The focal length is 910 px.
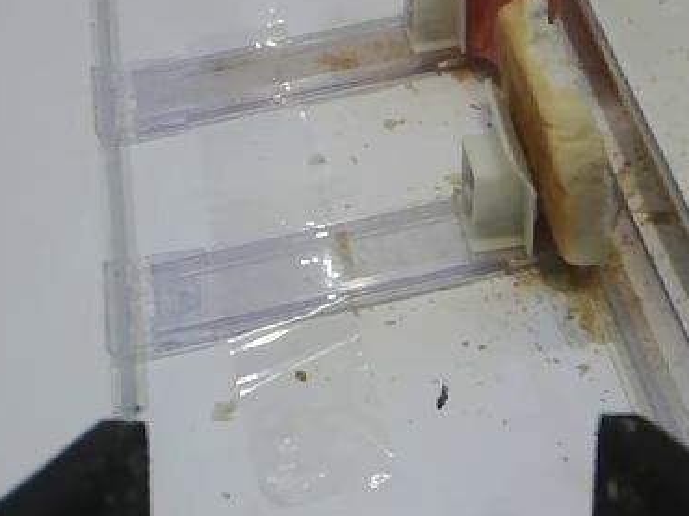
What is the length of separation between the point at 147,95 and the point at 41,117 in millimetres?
45

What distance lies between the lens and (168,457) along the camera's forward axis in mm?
296

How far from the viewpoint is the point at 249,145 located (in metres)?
0.366

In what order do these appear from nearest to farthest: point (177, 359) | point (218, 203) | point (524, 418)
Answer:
point (524, 418), point (177, 359), point (218, 203)

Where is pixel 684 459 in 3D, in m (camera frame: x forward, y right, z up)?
(0.101, 0.038, -0.023)

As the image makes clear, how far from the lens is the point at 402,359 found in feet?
1.004

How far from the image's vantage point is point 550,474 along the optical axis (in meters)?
0.279

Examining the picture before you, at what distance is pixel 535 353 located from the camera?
302 millimetres

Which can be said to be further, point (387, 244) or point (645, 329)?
point (387, 244)

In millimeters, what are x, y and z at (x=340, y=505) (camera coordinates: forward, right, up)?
(281, -1, -77)

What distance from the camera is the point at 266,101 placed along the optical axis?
37.9 cm

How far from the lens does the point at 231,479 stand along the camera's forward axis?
289 millimetres

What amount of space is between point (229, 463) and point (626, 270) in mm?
150

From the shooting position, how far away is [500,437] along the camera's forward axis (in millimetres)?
287

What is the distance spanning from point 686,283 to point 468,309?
75 millimetres

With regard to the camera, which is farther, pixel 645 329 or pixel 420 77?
pixel 420 77

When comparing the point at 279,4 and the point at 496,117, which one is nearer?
the point at 496,117

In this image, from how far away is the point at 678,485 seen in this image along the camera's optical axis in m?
0.094

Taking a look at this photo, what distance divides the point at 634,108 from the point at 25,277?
23.5 cm

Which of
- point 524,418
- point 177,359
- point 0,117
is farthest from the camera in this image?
point 0,117

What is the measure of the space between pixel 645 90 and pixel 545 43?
0.113 m

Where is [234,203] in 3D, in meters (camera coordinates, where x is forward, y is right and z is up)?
(0.351, -0.042, 0.021)

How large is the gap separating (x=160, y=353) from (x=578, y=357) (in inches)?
5.62
